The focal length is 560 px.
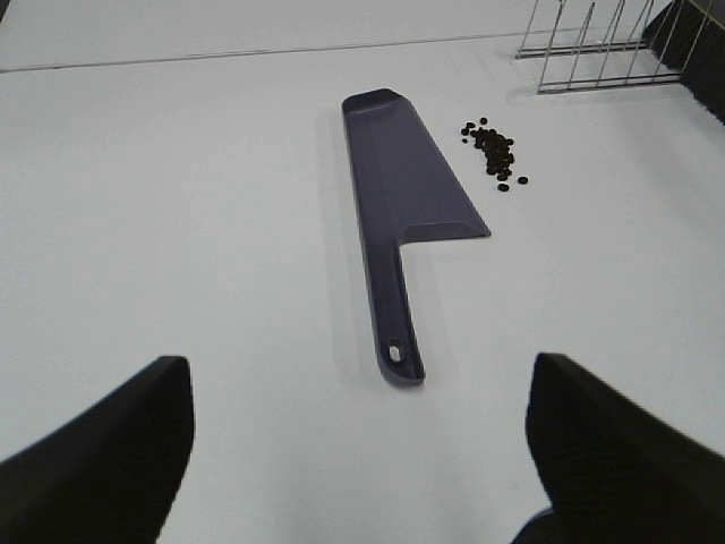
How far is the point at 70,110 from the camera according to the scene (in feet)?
1.977

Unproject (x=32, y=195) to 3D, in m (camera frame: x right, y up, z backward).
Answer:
(-0.300, 0.047, -0.516)

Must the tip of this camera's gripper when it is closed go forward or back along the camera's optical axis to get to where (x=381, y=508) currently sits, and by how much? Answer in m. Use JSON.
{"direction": "forward", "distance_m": 0.224}

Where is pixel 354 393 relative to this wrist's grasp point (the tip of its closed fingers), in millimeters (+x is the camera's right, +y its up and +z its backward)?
(-4, -72, -274)

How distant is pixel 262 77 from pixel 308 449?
444 mm

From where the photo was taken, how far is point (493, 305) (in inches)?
17.61

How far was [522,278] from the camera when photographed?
18.35 inches

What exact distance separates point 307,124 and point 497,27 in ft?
1.051

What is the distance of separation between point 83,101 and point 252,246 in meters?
0.292

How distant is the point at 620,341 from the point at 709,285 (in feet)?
0.349

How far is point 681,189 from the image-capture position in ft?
1.781

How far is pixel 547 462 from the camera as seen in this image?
11.2 cm

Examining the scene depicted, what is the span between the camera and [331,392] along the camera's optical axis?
395 millimetres

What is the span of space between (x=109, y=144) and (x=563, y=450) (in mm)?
564

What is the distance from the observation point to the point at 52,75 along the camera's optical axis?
0.645 m

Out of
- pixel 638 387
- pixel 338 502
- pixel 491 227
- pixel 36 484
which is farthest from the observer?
pixel 491 227

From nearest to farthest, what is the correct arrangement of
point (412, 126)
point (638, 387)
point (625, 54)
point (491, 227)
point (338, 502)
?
1. point (338, 502)
2. point (638, 387)
3. point (491, 227)
4. point (412, 126)
5. point (625, 54)

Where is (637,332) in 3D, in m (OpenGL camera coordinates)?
(0.213, -0.066, -0.434)

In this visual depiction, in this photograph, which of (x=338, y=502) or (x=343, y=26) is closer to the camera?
(x=338, y=502)

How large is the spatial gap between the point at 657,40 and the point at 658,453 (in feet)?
2.466

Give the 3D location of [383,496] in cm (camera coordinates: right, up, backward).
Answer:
(1.4, -15.5, -35.0)

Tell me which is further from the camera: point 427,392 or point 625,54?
point 625,54

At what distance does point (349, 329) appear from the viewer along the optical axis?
430 millimetres

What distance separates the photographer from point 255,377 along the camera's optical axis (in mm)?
401

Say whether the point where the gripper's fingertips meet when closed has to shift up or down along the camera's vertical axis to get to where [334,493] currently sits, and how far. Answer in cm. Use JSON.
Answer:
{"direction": "down", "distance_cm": 12.1}

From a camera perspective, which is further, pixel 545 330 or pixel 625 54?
pixel 625 54

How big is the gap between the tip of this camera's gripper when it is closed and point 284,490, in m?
0.263
